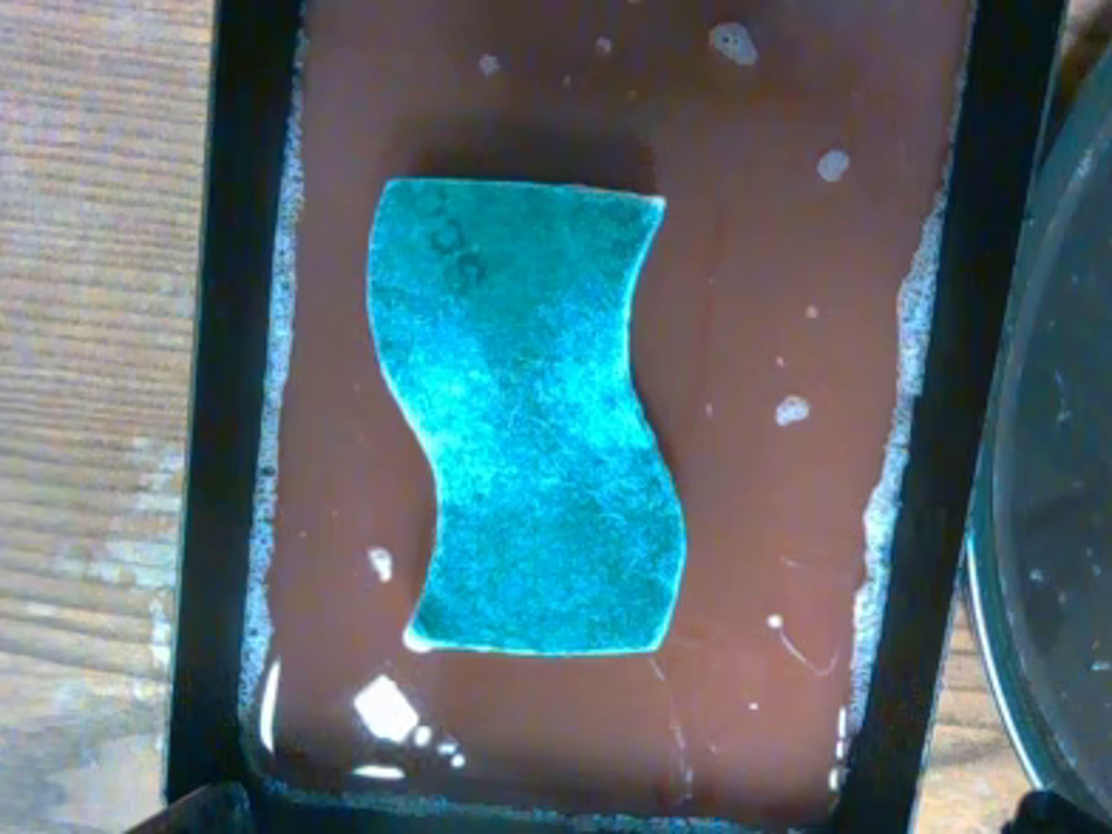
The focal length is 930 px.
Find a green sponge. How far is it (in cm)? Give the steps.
Location: (506, 259)
Edges: (511, 183), (542, 653)
Size in pixels = √((542 - 511)² + (653 - 183)²) = 471 px
Physical size ≈ 11.6 cm
Depth = focal length · physical size / size in pixels = 930 · 11.6 / 471 = 22.9 cm
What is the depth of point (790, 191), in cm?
24.3
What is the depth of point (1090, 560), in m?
0.266
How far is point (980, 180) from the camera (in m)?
0.241
